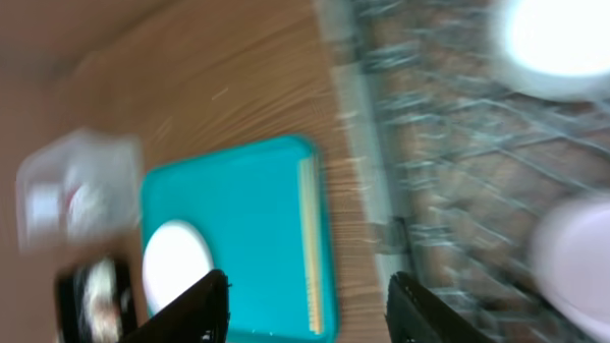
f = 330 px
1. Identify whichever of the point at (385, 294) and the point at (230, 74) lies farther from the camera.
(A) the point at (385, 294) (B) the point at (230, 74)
B
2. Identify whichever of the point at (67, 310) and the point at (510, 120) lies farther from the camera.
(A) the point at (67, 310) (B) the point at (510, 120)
A
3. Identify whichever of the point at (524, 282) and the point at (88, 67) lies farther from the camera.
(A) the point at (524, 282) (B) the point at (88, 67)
B
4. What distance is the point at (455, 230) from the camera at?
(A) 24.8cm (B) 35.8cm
B
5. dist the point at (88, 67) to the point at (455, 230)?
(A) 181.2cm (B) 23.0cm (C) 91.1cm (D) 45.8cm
C
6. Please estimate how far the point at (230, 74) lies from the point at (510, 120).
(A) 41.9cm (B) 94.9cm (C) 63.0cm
A
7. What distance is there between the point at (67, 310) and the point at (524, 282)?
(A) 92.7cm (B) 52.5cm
A
